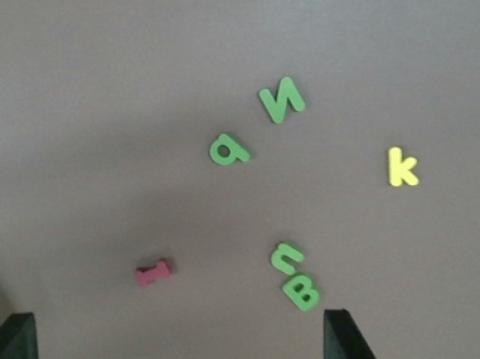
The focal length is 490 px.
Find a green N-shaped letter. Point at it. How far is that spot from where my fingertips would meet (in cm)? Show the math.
Where the fingertips would meet: pixel (180, 318), depth ≈ 16.4 cm
Green N-shaped letter: pixel (287, 97), depth ≈ 40.6 cm
Forward = object depth − fingertip depth = 40.6 − 16.4 = 24.2 cm
Right of the fingertips ≈ 7.3 cm
Down from the fingertips ≈ -9.5 cm
Distance = √(forward² + right² + down²) = √(24.2² + 7.3² + (-9.5)²) = 27.0 cm
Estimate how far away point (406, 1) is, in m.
0.392
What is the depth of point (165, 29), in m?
0.411
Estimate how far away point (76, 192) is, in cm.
43.9
